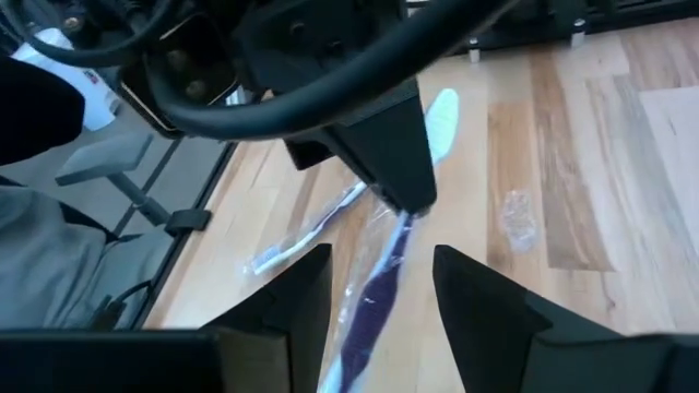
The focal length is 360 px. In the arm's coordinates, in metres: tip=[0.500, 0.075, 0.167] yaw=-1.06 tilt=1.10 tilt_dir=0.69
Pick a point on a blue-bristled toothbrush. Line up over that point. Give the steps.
Blue-bristled toothbrush: pixel (263, 263)
Where the gripper would land: (393, 276)
Gap right in the picture ~ -0.151 m
Gap up in the picture ~ 0.113 m
Picture right, in the arm's axes = (cos(yaw), sin(yaw)) = (cos(-1.06), sin(-1.06)) = (0.489, -0.872)
Picture up, in the arm's axes = (-sin(yaw), cos(yaw)) = (0.872, 0.489)
Move = gap right * picture right + gap up * picture up = -0.151 * (0.489, -0.872) + 0.113 * (0.872, 0.489) = (0.025, 0.187) m
Target = tip + move = (0.500, 0.075) + (0.025, 0.187) = (0.525, 0.262) m
Distance to move = sqrt(0.025**2 + 0.187**2) = 0.189 m
Lined up before moving (within 0.02 m)? 0.189 >= 0.02, so no
